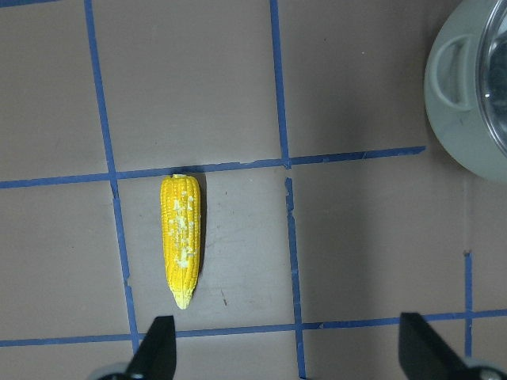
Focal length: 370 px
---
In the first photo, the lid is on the right.
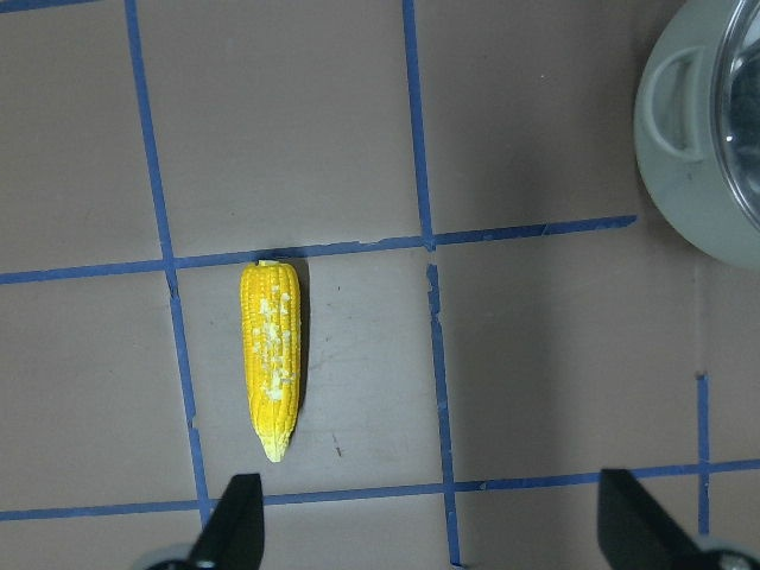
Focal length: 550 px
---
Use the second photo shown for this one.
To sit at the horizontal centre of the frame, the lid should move left.
